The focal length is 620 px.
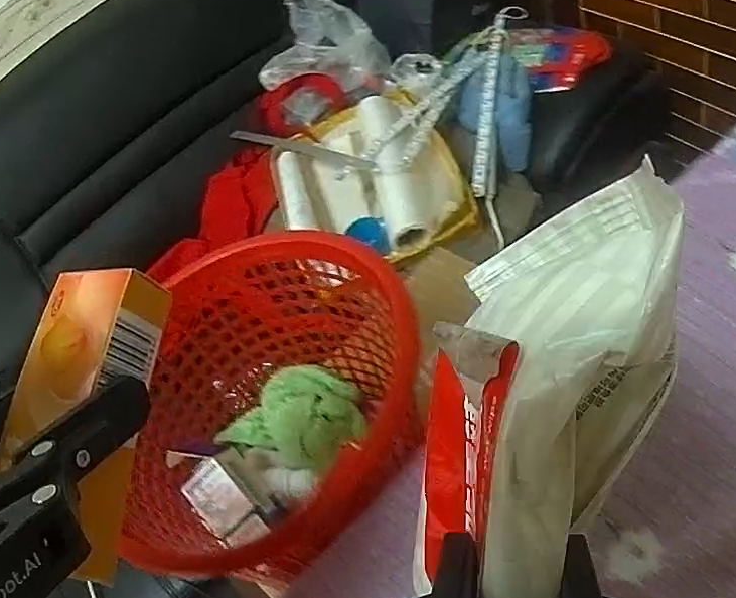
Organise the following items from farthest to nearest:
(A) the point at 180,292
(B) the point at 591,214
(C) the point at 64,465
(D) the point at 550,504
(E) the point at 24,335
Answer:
(E) the point at 24,335
(A) the point at 180,292
(C) the point at 64,465
(B) the point at 591,214
(D) the point at 550,504

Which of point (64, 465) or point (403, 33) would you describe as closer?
point (64, 465)

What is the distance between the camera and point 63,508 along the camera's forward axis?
131mm

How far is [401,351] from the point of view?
284mm

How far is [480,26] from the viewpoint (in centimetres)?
111.5

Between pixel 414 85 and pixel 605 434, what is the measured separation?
3.138 feet

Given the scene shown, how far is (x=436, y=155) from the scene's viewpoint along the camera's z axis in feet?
2.784

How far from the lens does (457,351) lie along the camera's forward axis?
0.405 ft

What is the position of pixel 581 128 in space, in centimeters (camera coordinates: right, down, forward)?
(31.6, -27.2, 89.0)

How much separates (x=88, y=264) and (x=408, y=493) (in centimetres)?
92.1

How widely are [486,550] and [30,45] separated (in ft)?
4.402

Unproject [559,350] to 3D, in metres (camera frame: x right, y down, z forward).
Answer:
(0.034, 0.009, 0.106)

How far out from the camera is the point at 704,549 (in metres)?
0.205

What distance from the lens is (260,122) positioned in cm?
107.7

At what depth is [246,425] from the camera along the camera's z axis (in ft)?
1.406

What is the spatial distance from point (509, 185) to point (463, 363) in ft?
2.545

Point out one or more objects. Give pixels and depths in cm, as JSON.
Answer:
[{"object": "wipes pack", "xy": [566, 389], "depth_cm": 9.7}, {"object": "red basket", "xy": [276, 402], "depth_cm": 41.5}]

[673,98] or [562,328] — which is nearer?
[562,328]
